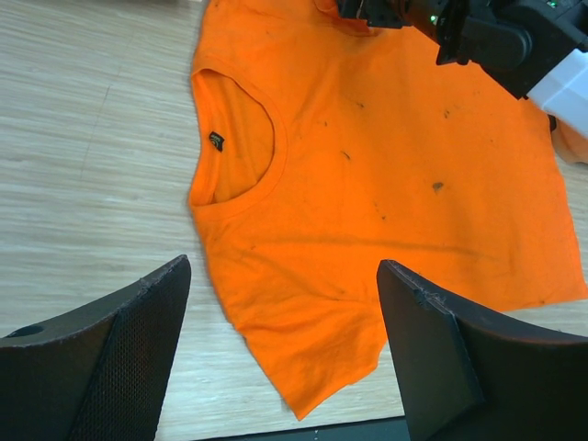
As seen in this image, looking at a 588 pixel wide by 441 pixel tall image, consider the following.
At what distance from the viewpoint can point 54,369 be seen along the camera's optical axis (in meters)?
0.063

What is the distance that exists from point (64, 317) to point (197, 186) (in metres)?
0.290

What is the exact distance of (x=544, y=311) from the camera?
533 mm

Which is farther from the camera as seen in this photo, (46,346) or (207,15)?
(207,15)

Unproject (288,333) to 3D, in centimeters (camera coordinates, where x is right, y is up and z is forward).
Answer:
(-0.7, -11.5, 37.4)

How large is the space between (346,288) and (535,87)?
10.21 inches

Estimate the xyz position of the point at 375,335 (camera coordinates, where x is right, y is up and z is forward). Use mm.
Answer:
(92, -129, 411)

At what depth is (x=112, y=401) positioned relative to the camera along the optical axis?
8.4cm

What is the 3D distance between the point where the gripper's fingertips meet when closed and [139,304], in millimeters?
65

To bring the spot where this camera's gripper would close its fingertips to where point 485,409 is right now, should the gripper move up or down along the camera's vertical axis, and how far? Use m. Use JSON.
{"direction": "down", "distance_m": 0.019}

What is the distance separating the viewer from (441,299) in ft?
0.325

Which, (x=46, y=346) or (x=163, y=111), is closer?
(x=46, y=346)

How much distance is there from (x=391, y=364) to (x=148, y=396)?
367 mm

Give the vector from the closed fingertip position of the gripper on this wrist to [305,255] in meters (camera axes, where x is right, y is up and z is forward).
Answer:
(0.015, -0.018, 0.249)

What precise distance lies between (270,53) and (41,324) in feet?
1.370

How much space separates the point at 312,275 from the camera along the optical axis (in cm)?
39.7

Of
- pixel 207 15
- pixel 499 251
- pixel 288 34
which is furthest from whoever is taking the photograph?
pixel 499 251

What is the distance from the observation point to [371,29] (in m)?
0.493

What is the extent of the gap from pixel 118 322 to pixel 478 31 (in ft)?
1.068

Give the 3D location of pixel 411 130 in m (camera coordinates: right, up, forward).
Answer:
(0.161, 0.128, 0.497)

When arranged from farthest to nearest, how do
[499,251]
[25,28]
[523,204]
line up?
[523,204] → [499,251] → [25,28]

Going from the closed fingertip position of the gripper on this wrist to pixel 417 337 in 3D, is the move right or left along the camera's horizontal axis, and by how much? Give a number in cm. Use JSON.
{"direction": "right", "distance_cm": 4.0}

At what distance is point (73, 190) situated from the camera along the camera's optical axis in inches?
12.85

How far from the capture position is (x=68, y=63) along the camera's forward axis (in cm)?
34.5

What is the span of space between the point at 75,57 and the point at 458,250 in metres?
0.500

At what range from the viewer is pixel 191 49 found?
0.397m

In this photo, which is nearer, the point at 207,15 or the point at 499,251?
the point at 207,15
